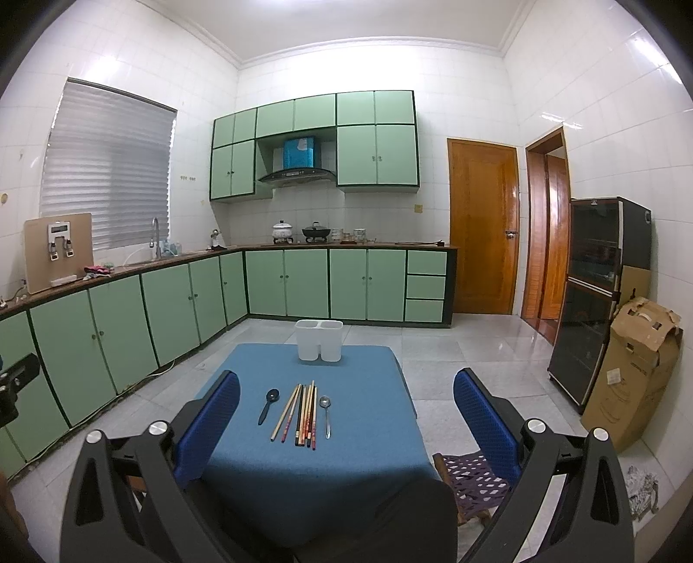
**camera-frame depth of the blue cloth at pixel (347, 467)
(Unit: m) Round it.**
I'd estimate 0.44m.

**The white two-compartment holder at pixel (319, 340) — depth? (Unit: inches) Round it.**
33in from the camera.

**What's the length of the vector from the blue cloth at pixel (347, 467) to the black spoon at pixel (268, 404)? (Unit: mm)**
About 282mm, straight-line.

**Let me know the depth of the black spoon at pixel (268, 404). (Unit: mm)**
Depth: 626mm.

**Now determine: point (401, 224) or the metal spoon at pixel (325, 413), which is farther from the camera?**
Point (401, 224) is the farther one.

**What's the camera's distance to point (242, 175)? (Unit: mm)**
It's roughly 2570mm from the lens.

